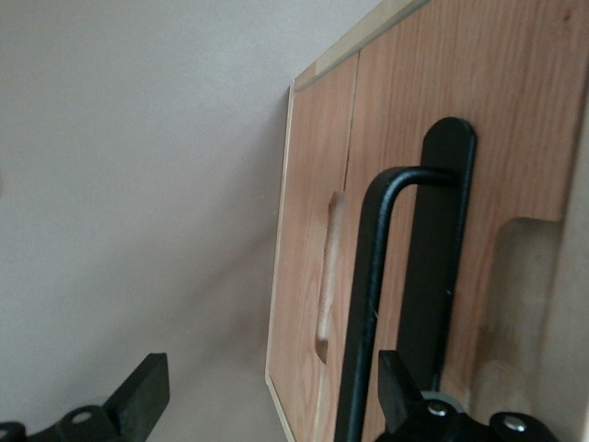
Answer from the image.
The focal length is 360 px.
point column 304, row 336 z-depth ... 29.0 cm
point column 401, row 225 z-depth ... 16.3 cm
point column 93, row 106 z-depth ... 31.7 cm
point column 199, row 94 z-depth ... 34.1 cm
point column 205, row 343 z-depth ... 38.3 cm
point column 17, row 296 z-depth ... 32.4 cm
